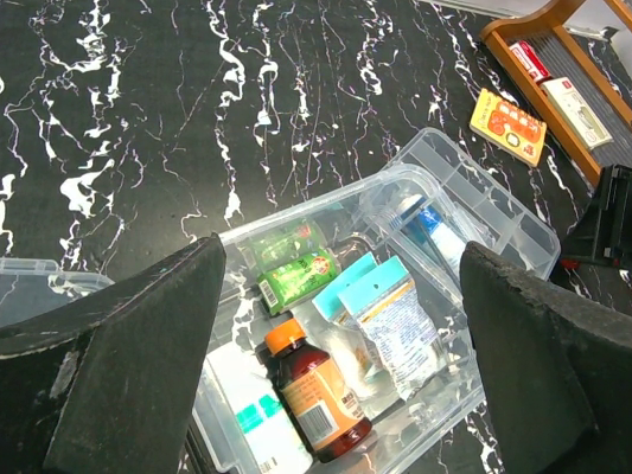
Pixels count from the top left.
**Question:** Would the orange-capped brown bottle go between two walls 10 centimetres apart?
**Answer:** yes

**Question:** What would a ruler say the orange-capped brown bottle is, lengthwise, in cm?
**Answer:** 9.8

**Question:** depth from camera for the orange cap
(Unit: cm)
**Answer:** 35.0

